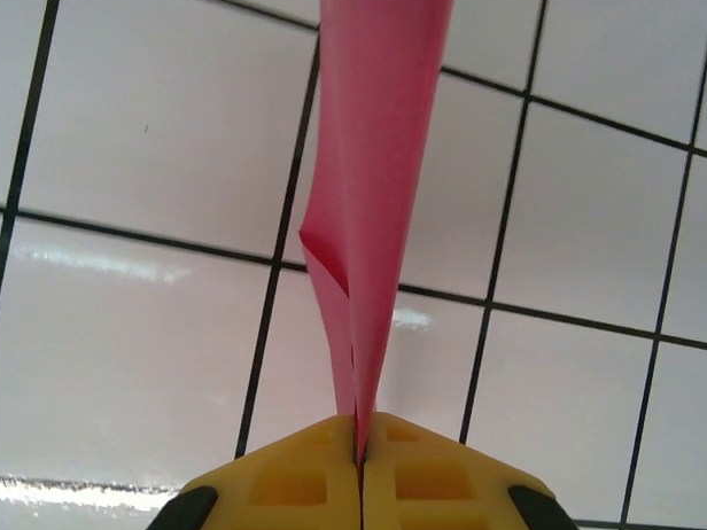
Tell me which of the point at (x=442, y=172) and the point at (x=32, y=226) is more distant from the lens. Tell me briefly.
The point at (x=442, y=172).
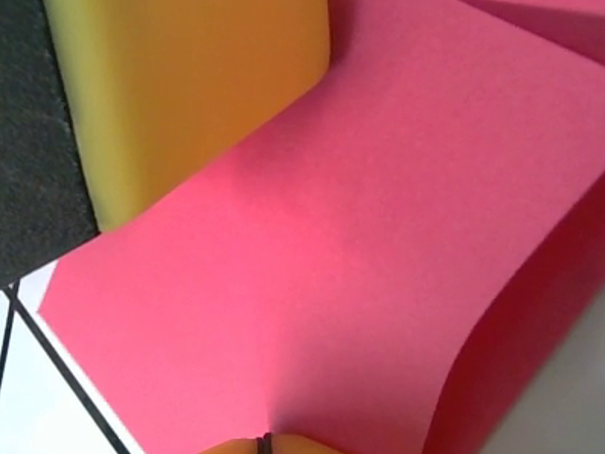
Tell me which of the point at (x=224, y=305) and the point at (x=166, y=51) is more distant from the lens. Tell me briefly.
The point at (x=224, y=305).
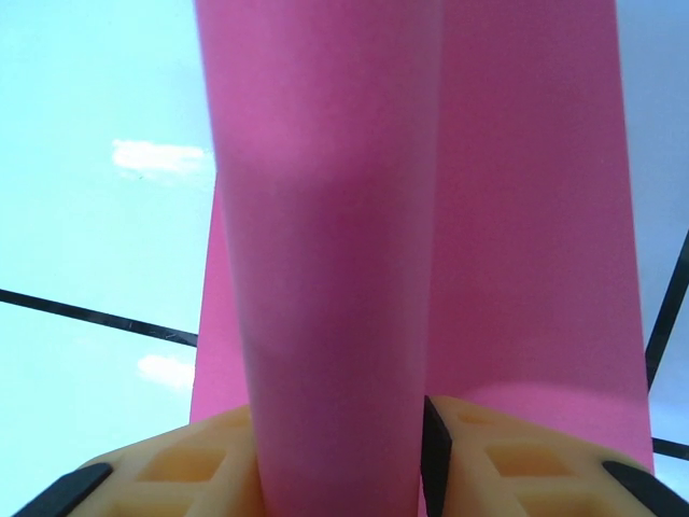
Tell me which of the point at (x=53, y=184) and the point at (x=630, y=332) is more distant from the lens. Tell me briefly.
The point at (x=53, y=184).
